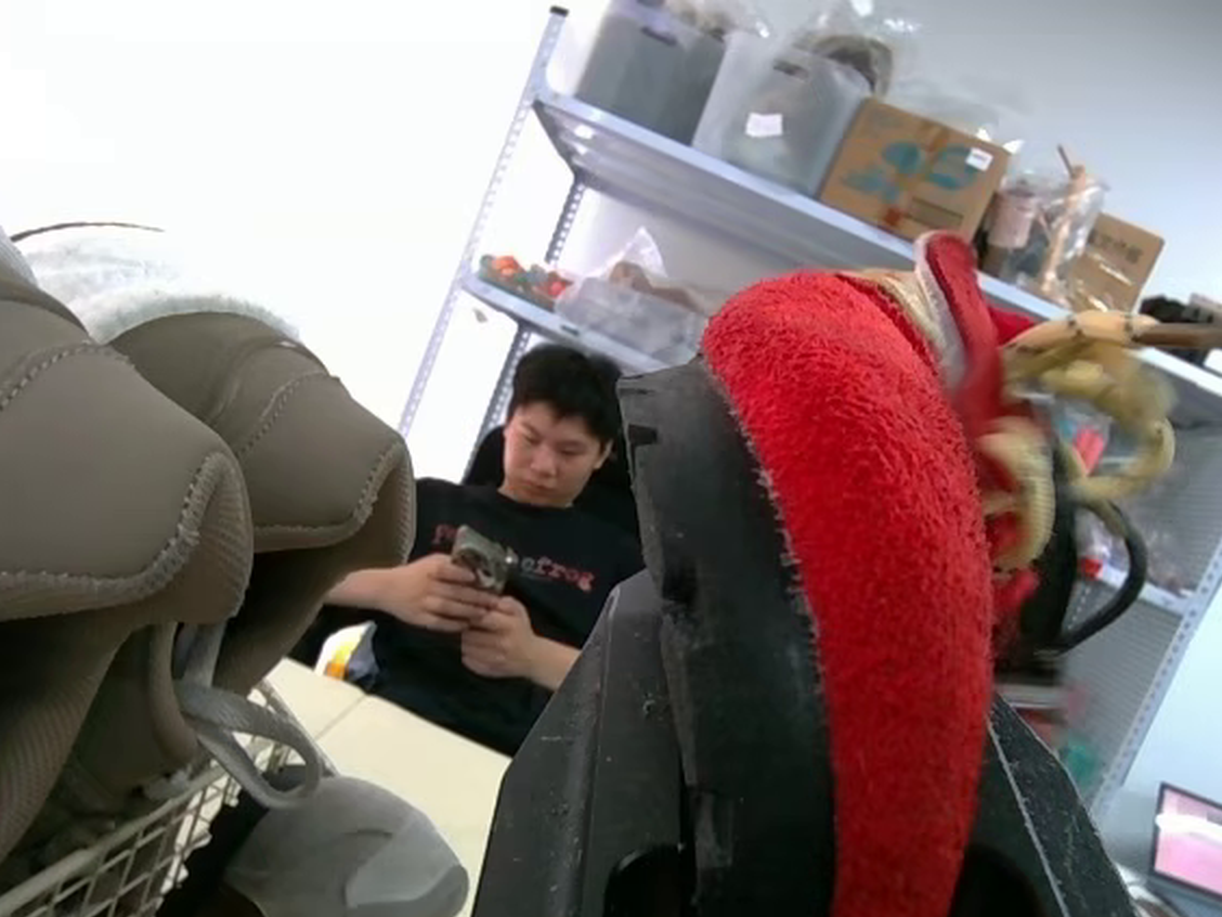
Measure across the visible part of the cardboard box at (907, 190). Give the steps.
Real size ≈ 19.1 cm
Edges: (891, 230), (937, 124)
Size in the image = √((937 − 891)² + (230 − 124)²) = 116 px
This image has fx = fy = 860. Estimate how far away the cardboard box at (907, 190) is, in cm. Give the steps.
Distance = focal length × real size ÷ size in the image = 860 × 19.1 ÷ 116 = 141.6 cm
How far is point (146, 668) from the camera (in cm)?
16.9
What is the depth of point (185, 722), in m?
0.185
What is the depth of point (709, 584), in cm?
6.1
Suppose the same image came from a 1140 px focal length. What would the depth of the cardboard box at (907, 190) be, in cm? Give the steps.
Distance = focal length × real size ÷ size in the image = 1140 × 19.1 ÷ 116 = 187.7 cm
